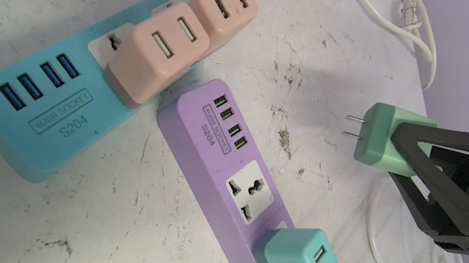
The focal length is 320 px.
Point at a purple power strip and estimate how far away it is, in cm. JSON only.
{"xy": [204, 128], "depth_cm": 21.3}
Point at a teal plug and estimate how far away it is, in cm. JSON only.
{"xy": [294, 255], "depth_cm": 18.9}
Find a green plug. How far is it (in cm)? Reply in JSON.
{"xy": [375, 150], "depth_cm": 23.1}
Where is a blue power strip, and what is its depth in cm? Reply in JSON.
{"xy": [46, 107], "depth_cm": 15.7}
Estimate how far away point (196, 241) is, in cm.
23.0
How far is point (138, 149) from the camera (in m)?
0.21
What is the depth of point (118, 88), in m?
0.17
